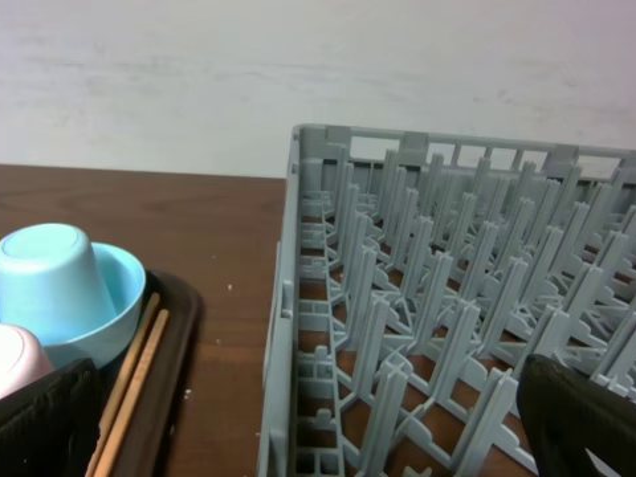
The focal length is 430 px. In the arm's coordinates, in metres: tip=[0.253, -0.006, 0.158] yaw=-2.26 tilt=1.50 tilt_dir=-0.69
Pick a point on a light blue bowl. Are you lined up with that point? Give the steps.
Light blue bowl: at (98, 345)
Going straight down, the gripper lands: below the picture
Offset right in the picture ≈ -0.122 m
Offset up in the picture ≈ 0.138 m
Picture right, in the arm's axes = (cos(yaw), sin(yaw)) = (cos(-2.26), sin(-2.26)) = (-0.636, -0.772)
Picture up, in the arm's axes = (-sin(yaw), cos(yaw)) = (0.772, -0.636)
Move = offset right * picture right + offset up * picture up = -0.122 * (-0.636, -0.772) + 0.138 * (0.772, -0.636) = (0.184, 0.006) m
Target = tip + move = (0.253, -0.006) + (0.184, 0.006) = (0.437, 0.000) m
Length of the move = sqrt(0.184^2 + 0.006^2) = 0.184 m
Lined up (within 0.02 m)? 0.184 >= 0.02, so no
